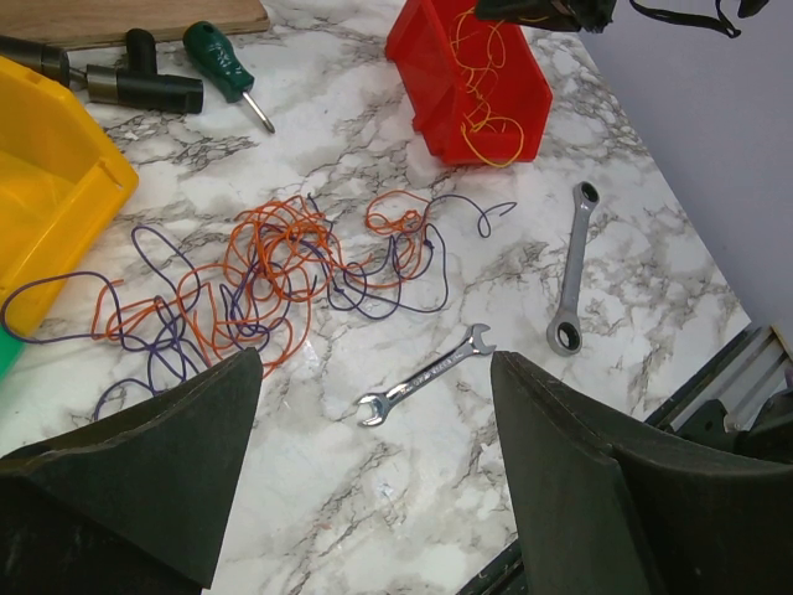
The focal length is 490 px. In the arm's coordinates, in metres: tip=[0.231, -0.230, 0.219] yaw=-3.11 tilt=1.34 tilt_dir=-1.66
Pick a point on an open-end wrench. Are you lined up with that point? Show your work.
Open-end wrench: pixel (381, 402)
Where the gripper would land if it went straight down: (250, 451)
Offset right in the image: about 0.090 m
Offset up in the image: about 0.041 m
Image right, in the arm's axes = (cos(yaw), sin(yaw)) = (cos(-3.11), sin(-3.11)) = (-1.000, -0.032)
Image up, in the arm's axes = (-sin(yaw), cos(yaw)) = (0.032, -1.000)
Move = offset right * image right + offset up * image up = 0.090 * (-1.000, -0.032) + 0.041 * (0.032, -1.000) = (-0.089, -0.044) m
New position = tip + move = (0.231, -0.230) + (-0.089, -0.044) = (0.142, -0.274) m
Length of the move = sqrt((-0.089)^2 + (-0.044)^2) = 0.099 m
Lined up (within 0.02 m)? 0.099 >= 0.02, so no
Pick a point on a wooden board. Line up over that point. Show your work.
Wooden board: pixel (67, 24)
Where the gripper would land if it went straight down: (250, 451)
Offset right in the image: about -0.170 m
Offset up in the image: about 0.283 m
Image right, in the arm's axes = (cos(yaw), sin(yaw)) = (cos(-3.11), sin(-3.11)) = (-1.000, -0.032)
Image up, in the arm's axes = (-sin(yaw), cos(yaw)) = (0.032, -1.000)
Move = offset right * image right + offset up * image up = -0.170 * (-1.000, -0.032) + 0.283 * (0.032, -1.000) = (0.179, -0.278) m
New position = tip + move = (0.231, -0.230) + (0.179, -0.278) = (0.410, -0.508) m
Length of the move = sqrt(0.179^2 + (-0.278)^2) = 0.331 m
Lined up before the move (within 0.02 m)? 0.331 >= 0.02, so no
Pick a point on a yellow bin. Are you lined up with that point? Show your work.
Yellow bin: pixel (62, 158)
Where the gripper would land if it went straight down: (250, 451)
Offset right in the image: about -0.143 m
Offset up in the image: about 0.163 m
Image right, in the arm's axes = (cos(yaw), sin(yaw)) = (cos(-3.11), sin(-3.11)) = (-1.000, -0.032)
Image up, in the arm's axes = (-sin(yaw), cos(yaw)) = (0.032, -1.000)
Move = offset right * image right + offset up * image up = -0.143 * (-1.000, -0.032) + 0.163 * (0.032, -1.000) = (0.148, -0.158) m
New position = tip + move = (0.231, -0.230) + (0.148, -0.158) = (0.379, -0.388) m
Length of the move = sqrt(0.148^2 + (-0.158)^2) = 0.216 m
Lined up (within 0.02 m)? 0.216 >= 0.02, so no
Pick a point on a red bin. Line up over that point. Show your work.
Red bin: pixel (419, 37)
Where the gripper would land if it went straight down: (250, 451)
Offset right in the image: about 0.096 m
Offset up in the image: about 0.375 m
Image right, in the arm's axes = (cos(yaw), sin(yaw)) = (cos(-3.11), sin(-3.11)) = (-1.000, -0.032)
Image up, in the arm's axes = (-sin(yaw), cos(yaw)) = (0.032, -1.000)
Move = offset right * image right + offset up * image up = 0.096 * (-1.000, -0.032) + 0.375 * (0.032, -1.000) = (-0.084, -0.378) m
New position = tip + move = (0.231, -0.230) + (-0.084, -0.378) = (0.147, -0.608) m
Length of the move = sqrt((-0.084)^2 + (-0.378)^2) = 0.387 m
Lined up before the move (within 0.02 m)? 0.387 >= 0.02, so no
